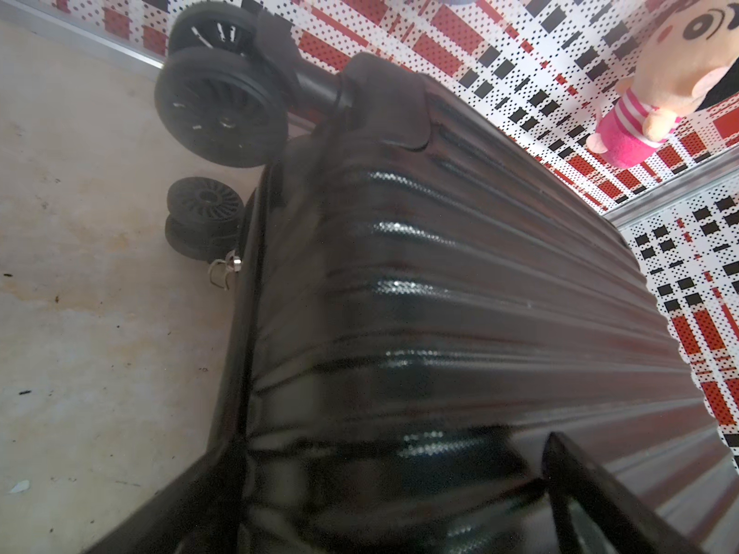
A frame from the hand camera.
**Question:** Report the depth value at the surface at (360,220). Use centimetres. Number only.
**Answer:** 10.9

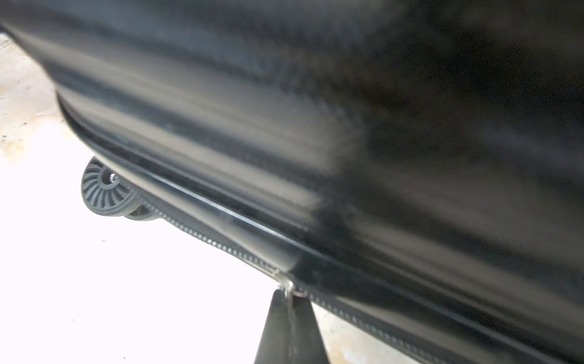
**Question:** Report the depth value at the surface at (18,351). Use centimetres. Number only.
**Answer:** 17.0

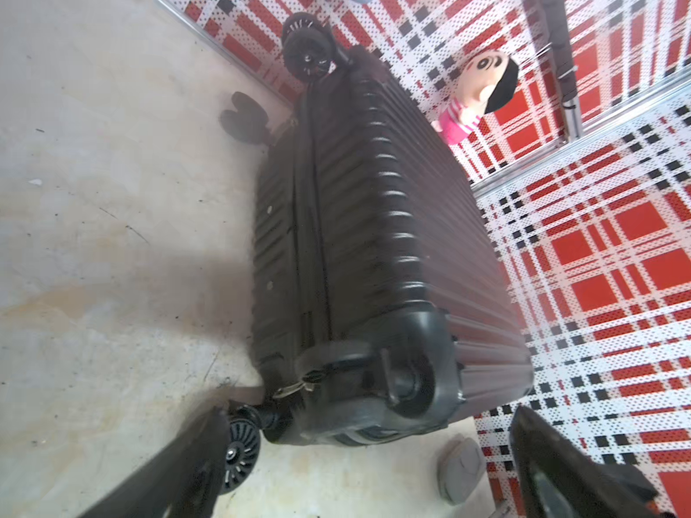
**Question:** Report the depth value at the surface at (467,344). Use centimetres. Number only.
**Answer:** 23.9

